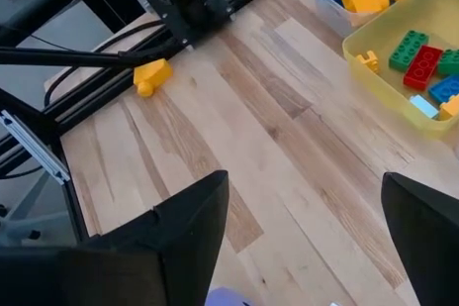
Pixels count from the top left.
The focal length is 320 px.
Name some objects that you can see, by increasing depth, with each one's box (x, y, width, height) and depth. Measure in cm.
- light blue toy brick: [410, 95, 29, 24], 44.3 cm
- red toy brick: [404, 45, 39, 46], 46.2 cm
- green toy brick: [389, 31, 40, 41], 47.9 cm
- orange toy brick: [356, 51, 23, 22], 48.2 cm
- orange toy brick: [134, 58, 39, 39], 59.5 cm

